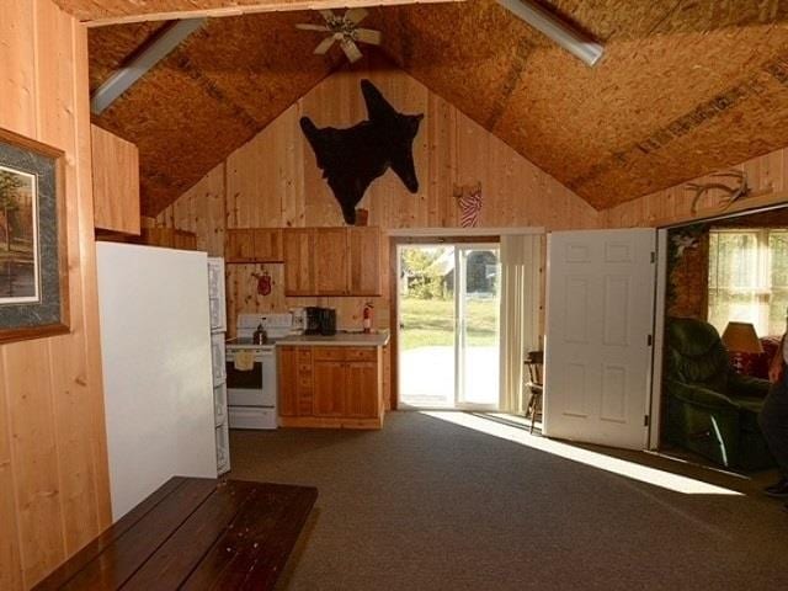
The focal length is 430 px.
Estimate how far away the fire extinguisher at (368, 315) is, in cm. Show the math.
Opposite edges: (368, 301), (366, 332)
Actual size ≈ 37.2 cm
Size in pixels = √((368 − 366)² + (332 − 301)²) = 31 px
Depth = focal length × actual size / size in pixels = 430 × 37.2 / 31 = 516.0 cm
